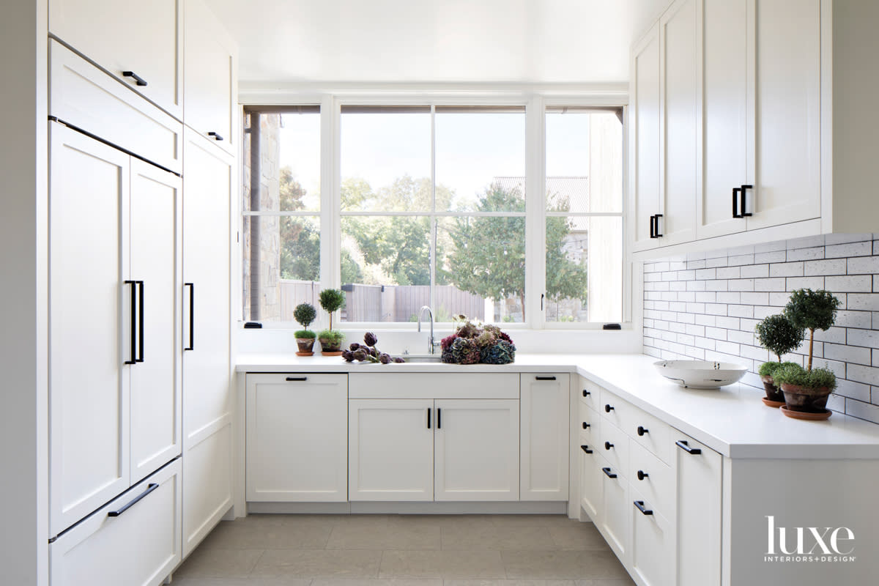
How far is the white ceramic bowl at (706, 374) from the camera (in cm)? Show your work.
Edges: (653, 365), (747, 370)
Actual size ≈ 37.7 cm
Apparent size = √((747 − 653)² + (370 − 365)²) = 94 px
Focal length ≈ 510 px
Distance = focal length × actual size ÷ apparent size = 510 × 37.7 ÷ 94 = 204.5 cm
